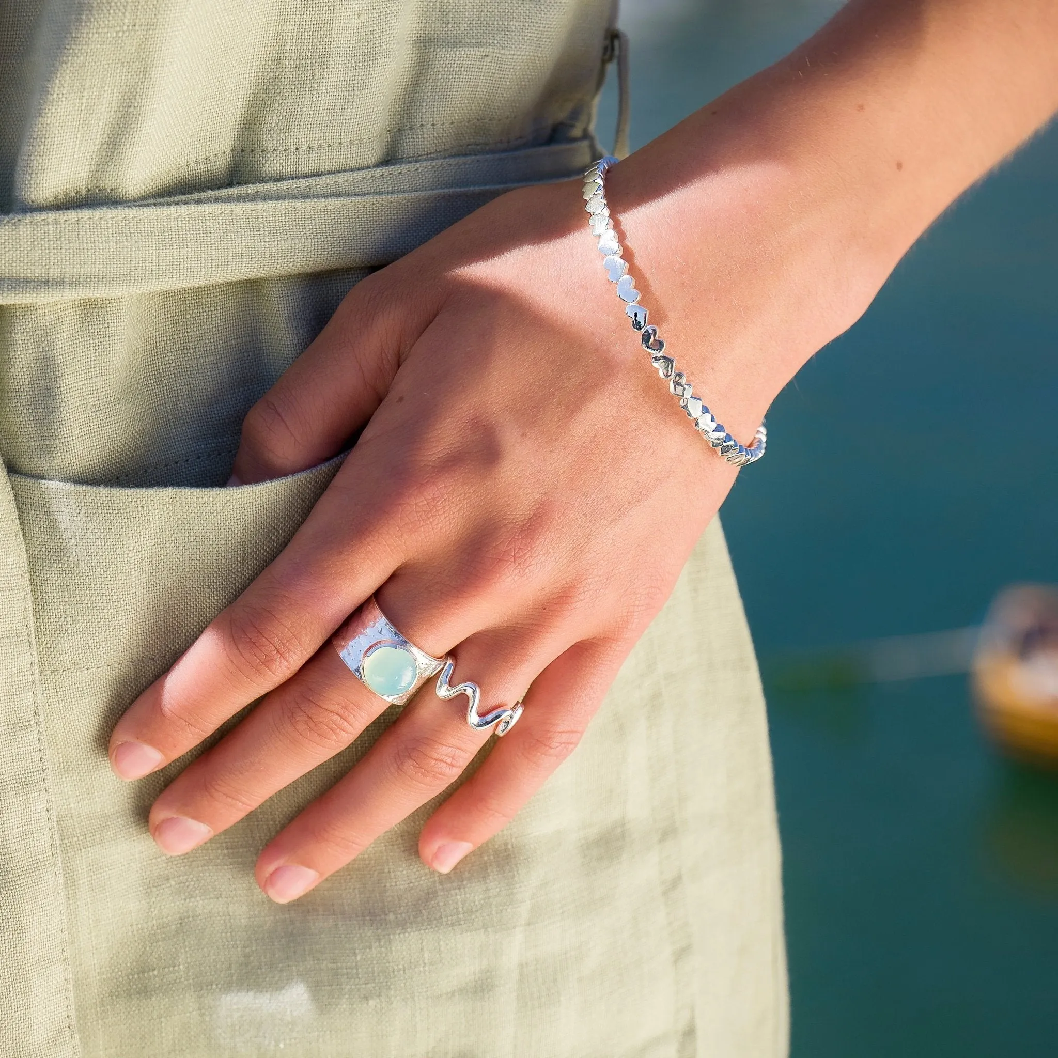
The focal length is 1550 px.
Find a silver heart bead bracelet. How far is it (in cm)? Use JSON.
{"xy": [650, 330], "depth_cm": 29.7}
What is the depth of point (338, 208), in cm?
31.0
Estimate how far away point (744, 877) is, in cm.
38.3
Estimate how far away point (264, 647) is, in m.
0.29
